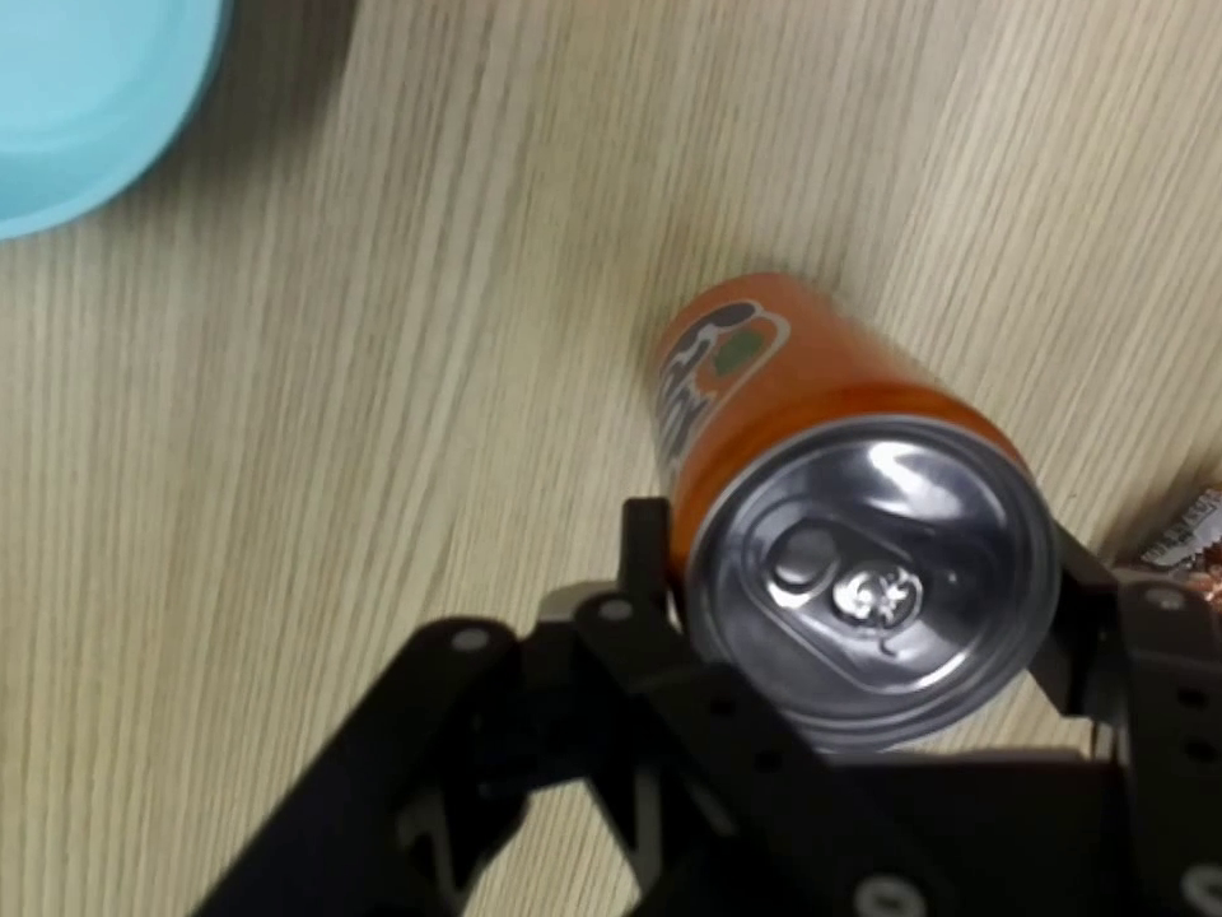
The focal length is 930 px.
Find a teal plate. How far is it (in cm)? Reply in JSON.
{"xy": [13, 99], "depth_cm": 20.8}
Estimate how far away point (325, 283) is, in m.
0.227
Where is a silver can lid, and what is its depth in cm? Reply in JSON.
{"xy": [872, 583], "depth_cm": 13.9}
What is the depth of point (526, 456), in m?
0.246
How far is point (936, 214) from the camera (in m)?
0.228
